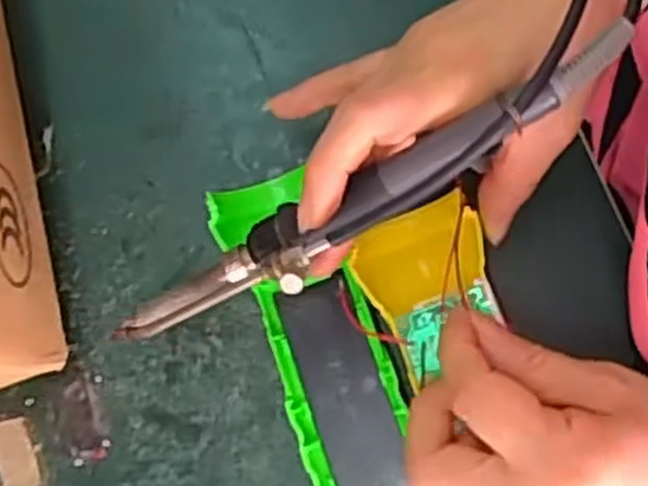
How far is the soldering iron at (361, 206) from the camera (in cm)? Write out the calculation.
Edges: (122, 337), (619, 53)
True size parallel to the image plane ≈ 18.7 cm
Size in the image = √((619 − 122)² + (337 − 53)²) = 572 px
Focal length ≈ 870 px
Depth = focal length × true size / size in the image = 870 × 18.7 / 572 = 28.4 cm
